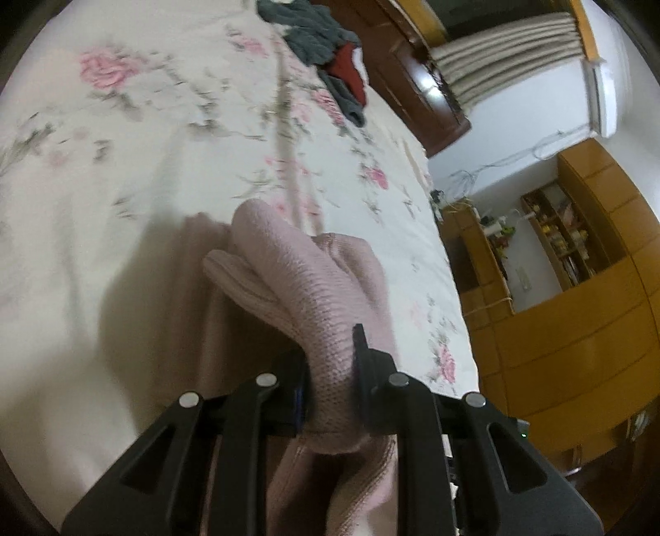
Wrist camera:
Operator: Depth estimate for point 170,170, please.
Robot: about 19.2 centimeters
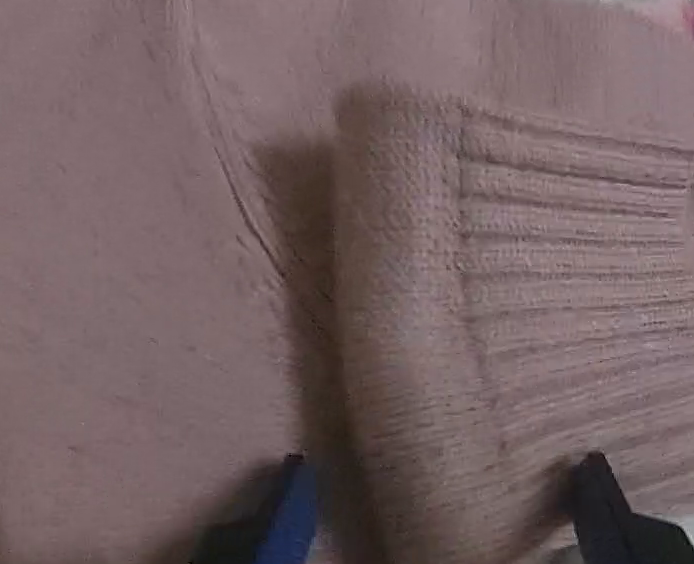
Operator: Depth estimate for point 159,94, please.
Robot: about 13.8 centimeters
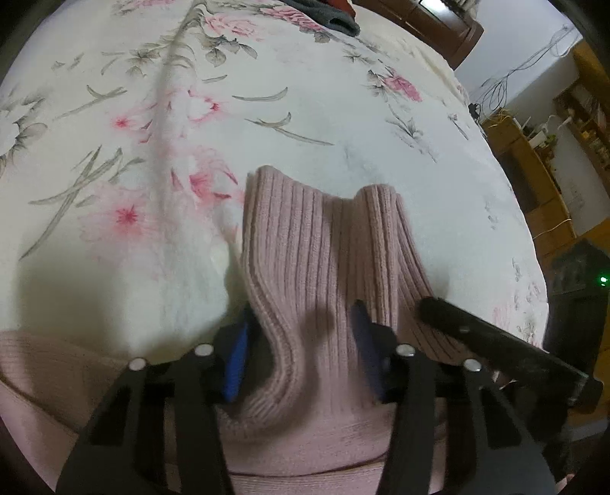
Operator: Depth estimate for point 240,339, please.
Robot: about 8.8 centimeters
